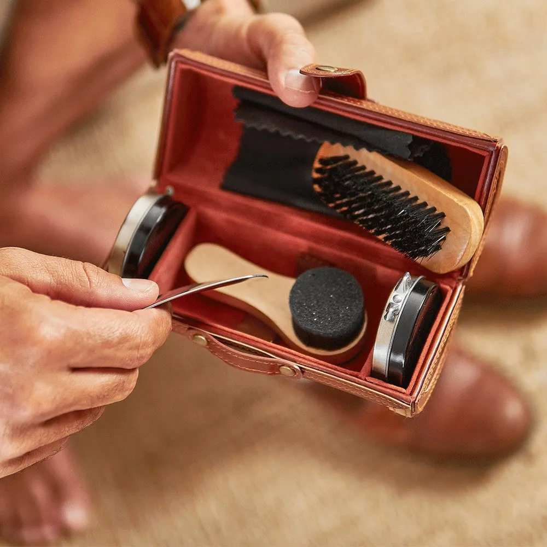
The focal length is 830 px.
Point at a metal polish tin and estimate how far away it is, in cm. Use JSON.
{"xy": [405, 329], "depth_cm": 44.6}
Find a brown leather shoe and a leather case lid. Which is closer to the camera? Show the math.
Brown leather shoe: at (452, 414), depth ≈ 57.2 cm
Leather case lid: at (461, 143), depth ≈ 45.4 cm
Comparison: 45.4 < 57.2
Closer: leather case lid
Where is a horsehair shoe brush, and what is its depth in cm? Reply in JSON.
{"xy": [401, 205], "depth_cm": 47.5}
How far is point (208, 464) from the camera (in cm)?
62.3
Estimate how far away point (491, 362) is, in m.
0.616
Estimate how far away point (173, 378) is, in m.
0.649
